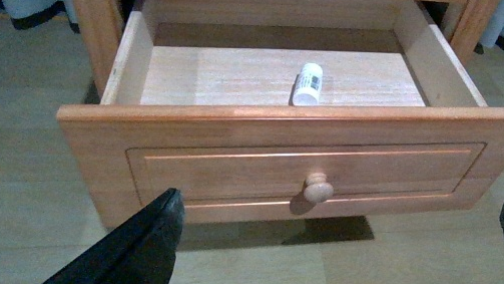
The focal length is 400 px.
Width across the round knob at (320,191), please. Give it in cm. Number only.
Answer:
2.2
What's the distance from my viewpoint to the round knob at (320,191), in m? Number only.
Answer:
0.328
